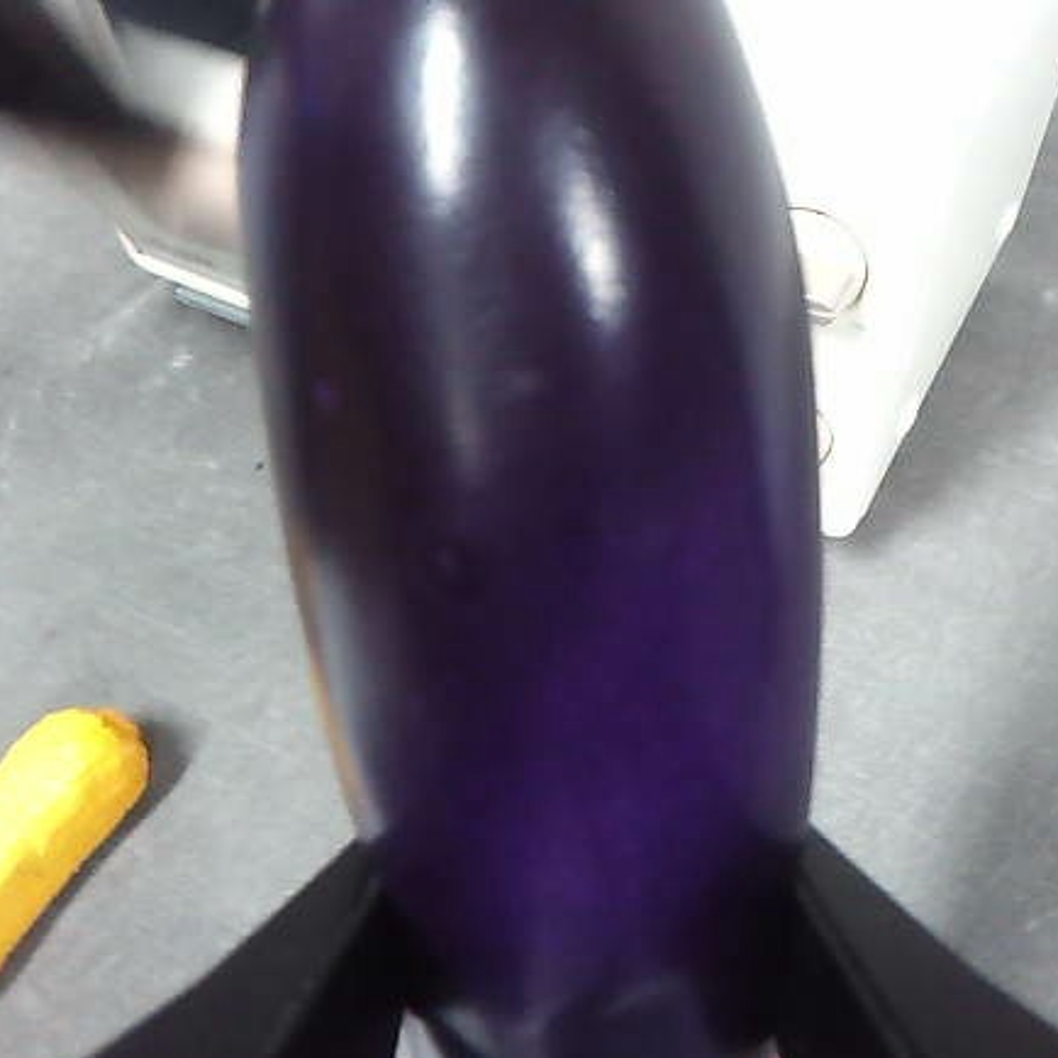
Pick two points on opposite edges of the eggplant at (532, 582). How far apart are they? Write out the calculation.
Actual size ~ 4.1 cm
Edges: (300, 605), (819, 554)
Apparent size = sqrt((819 - 300)**2 + (605 - 554)**2) = 521 px
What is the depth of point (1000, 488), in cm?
46.3
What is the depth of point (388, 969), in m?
0.096
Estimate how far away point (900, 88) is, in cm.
28.1
